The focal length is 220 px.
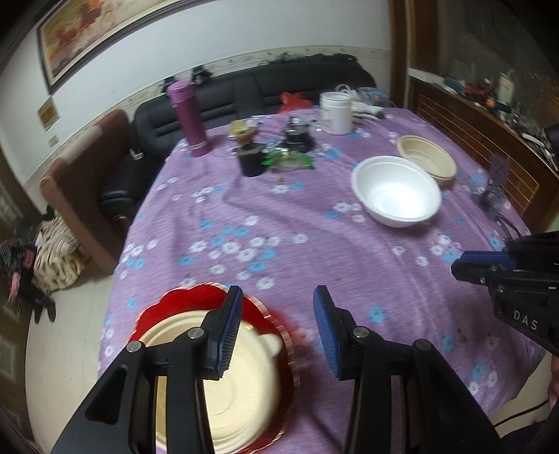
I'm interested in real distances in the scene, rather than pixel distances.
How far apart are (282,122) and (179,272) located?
0.530 metres

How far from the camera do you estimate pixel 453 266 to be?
0.131 metres

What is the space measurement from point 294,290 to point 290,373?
0.121 m

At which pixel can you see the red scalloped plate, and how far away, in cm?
(182, 300), 23.0 cm

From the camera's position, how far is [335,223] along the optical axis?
33.0 cm

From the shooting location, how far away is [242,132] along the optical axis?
1.327ft

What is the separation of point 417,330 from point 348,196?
10.00 inches

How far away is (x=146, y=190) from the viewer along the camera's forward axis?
1.153 m

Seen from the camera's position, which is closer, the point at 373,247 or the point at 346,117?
the point at 373,247

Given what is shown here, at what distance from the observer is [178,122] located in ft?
4.137

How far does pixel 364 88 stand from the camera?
105.3cm

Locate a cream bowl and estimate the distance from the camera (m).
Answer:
[241,381], 0.167 m

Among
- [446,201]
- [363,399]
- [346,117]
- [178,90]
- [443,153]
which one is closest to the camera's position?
[363,399]

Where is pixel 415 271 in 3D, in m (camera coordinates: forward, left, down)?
(0.260, -0.196, 0.052)

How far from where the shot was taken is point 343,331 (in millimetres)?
77

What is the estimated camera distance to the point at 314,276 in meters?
0.282

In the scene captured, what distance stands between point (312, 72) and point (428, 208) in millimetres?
1444

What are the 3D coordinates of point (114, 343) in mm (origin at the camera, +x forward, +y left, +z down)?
(226, 254, 168)

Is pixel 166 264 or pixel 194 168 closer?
pixel 166 264
